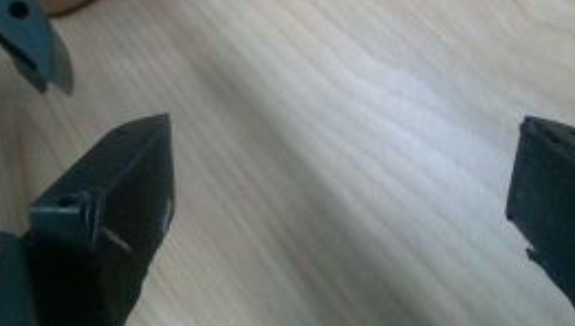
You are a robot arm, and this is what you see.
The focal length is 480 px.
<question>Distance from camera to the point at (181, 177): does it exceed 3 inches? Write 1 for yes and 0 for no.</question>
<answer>1</answer>
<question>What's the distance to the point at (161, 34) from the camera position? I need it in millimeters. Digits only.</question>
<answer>208</answer>
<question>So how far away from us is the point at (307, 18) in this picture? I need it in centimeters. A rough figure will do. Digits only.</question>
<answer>19</answer>
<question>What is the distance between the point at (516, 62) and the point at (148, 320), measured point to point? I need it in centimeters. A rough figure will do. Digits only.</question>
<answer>14</answer>
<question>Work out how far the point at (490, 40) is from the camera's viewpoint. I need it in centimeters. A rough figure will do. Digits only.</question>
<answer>16</answer>
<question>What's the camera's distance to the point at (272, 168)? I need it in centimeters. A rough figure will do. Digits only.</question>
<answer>16</answer>
